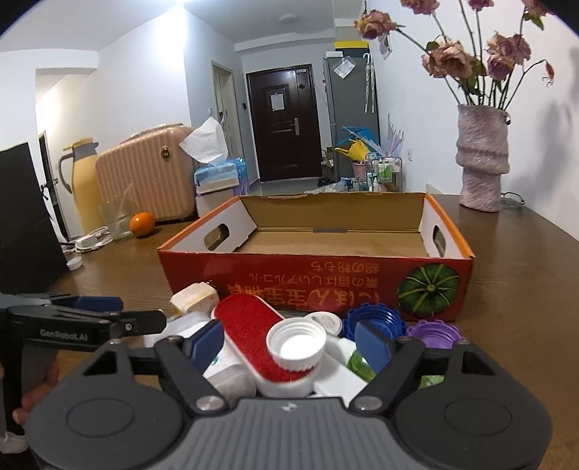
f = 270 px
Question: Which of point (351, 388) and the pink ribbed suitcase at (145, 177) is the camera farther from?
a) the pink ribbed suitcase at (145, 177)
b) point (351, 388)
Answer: a

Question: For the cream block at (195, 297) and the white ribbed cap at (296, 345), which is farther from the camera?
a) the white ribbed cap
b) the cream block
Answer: b

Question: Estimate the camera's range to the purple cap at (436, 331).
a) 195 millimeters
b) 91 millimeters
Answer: a

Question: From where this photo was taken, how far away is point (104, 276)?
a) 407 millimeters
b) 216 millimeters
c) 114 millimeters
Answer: a

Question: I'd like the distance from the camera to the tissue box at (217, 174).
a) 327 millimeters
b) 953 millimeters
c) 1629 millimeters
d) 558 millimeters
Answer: d

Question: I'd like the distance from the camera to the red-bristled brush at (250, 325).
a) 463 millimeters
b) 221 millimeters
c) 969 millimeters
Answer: b

